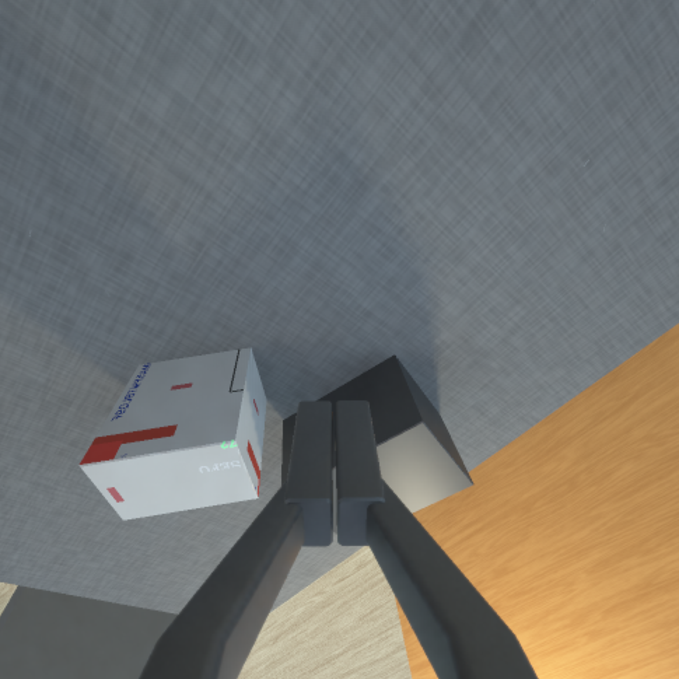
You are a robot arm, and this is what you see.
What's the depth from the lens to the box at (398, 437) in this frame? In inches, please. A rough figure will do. 9
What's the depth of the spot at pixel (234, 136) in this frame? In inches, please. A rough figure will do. 7
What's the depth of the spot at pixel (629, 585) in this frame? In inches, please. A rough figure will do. 20
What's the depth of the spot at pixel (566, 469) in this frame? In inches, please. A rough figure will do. 25
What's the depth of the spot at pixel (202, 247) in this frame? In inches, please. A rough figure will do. 9
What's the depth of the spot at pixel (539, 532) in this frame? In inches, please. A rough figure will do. 25
